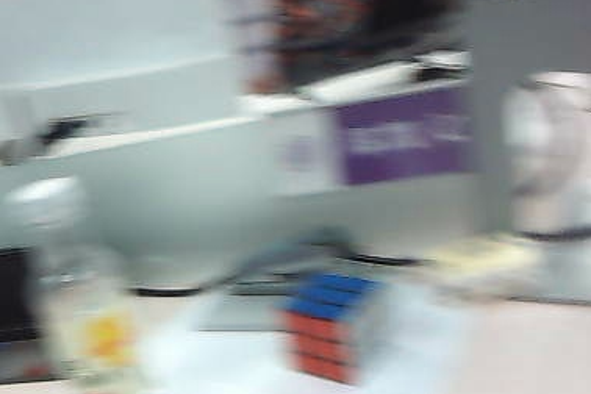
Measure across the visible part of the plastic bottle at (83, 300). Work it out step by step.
Actual span ≈ 6.9 cm
Edges: (37, 312), (123, 290)
Apparent span = √((123 - 37)² + (312 - 290)²) = 89 px
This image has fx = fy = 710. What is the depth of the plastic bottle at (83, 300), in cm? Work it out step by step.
Depth = focal length × actual span / apparent span = 710 × 6.9 / 89 = 55.0 cm
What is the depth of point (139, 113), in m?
0.848
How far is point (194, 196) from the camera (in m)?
0.718
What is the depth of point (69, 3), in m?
0.851
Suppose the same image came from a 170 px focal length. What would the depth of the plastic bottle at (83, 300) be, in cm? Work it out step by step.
Depth = focal length × actual span / apparent span = 170 × 6.9 / 89 = 13.2 cm
